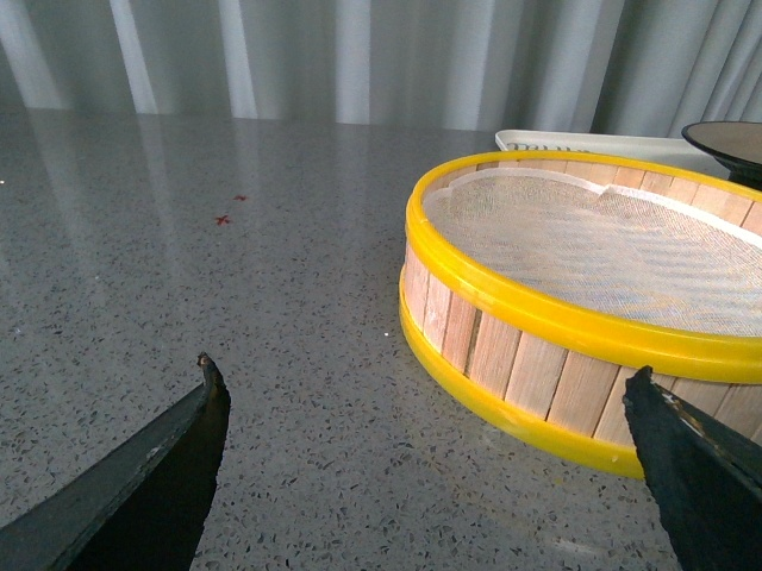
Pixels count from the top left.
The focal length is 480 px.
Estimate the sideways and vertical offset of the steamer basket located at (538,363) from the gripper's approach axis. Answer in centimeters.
right 5.1 cm, down 4.4 cm
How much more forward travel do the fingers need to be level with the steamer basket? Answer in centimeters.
6.5 cm
